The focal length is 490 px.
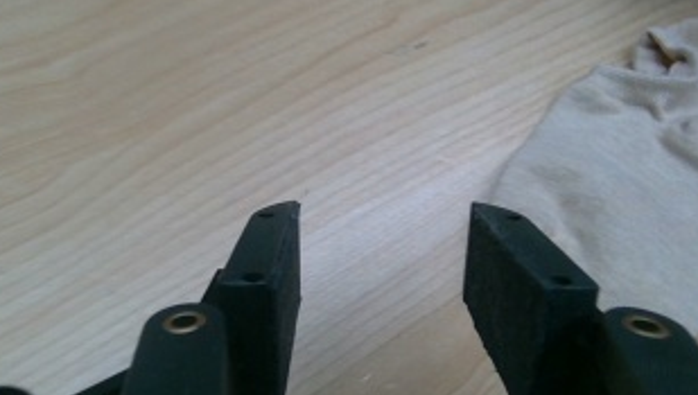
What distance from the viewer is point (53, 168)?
181 millimetres

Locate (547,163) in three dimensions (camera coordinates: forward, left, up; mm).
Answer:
(186, -75, 13)

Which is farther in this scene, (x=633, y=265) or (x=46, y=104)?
(x=46, y=104)

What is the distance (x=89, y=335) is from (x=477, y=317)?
118 millimetres

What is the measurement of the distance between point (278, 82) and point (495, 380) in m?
0.141

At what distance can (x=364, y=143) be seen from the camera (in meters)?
0.190

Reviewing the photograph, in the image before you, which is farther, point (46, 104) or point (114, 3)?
point (114, 3)

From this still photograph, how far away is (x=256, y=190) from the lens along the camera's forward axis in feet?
0.583

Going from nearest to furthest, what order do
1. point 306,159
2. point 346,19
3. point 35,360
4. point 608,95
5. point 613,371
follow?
point 613,371
point 35,360
point 306,159
point 608,95
point 346,19

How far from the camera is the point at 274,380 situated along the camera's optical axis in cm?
7.8

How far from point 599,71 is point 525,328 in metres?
0.174

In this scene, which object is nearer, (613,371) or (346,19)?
(613,371)

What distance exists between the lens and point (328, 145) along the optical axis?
0.622ft

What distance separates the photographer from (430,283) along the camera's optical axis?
0.524ft

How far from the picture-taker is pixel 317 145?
189 millimetres

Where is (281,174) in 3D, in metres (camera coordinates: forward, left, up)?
(0.182, 0.025, 0.008)

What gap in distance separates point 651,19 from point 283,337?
0.241 meters

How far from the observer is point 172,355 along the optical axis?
61 millimetres

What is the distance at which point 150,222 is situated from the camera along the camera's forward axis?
0.169m

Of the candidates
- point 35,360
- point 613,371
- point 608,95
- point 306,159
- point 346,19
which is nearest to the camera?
point 613,371

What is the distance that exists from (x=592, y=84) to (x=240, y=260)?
18.5cm

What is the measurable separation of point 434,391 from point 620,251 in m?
0.080

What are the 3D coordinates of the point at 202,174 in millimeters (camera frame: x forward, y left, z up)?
(181, 54, 8)
